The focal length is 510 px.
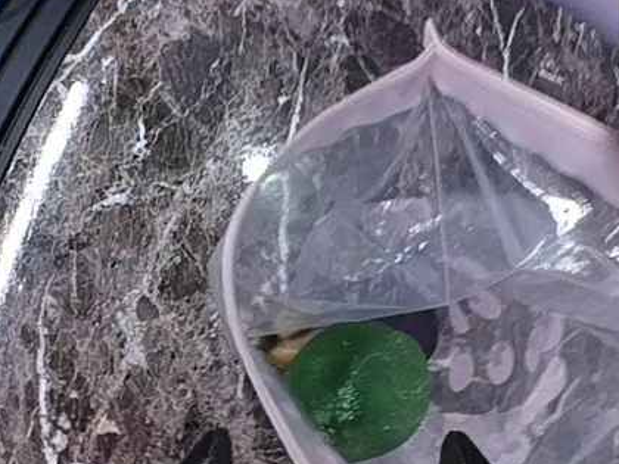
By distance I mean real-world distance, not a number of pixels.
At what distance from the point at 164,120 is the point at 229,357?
0.581 ft

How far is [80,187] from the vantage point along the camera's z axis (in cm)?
32.7

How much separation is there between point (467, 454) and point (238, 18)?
1.290 feet

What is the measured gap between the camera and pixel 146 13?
14.50 inches

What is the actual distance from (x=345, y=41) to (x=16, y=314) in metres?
0.346

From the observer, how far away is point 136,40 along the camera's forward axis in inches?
14.22

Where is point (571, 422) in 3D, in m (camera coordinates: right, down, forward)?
(0.254, 0.191, 0.429)

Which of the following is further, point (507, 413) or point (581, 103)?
point (581, 103)

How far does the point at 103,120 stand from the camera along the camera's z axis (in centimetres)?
34.1

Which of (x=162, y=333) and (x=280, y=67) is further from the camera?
(x=280, y=67)

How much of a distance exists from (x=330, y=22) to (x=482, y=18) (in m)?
0.193

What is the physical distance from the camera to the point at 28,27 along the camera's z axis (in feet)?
1.089

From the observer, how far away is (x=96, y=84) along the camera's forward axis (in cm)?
34.4

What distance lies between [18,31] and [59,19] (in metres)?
0.035

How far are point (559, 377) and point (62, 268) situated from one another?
43.8 centimetres

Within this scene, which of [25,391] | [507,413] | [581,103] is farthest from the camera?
[581,103]

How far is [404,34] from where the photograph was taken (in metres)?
0.454

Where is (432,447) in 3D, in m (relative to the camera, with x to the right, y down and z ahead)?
(0.096, 0.173, 0.372)

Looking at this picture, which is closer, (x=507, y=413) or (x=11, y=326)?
(x=11, y=326)

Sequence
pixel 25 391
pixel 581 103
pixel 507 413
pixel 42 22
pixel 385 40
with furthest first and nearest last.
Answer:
pixel 581 103
pixel 385 40
pixel 507 413
pixel 42 22
pixel 25 391

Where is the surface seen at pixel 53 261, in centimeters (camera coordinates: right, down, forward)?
(-17.2, 2.2, 31.1)

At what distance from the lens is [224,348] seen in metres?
0.340

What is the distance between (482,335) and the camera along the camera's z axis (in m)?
0.406
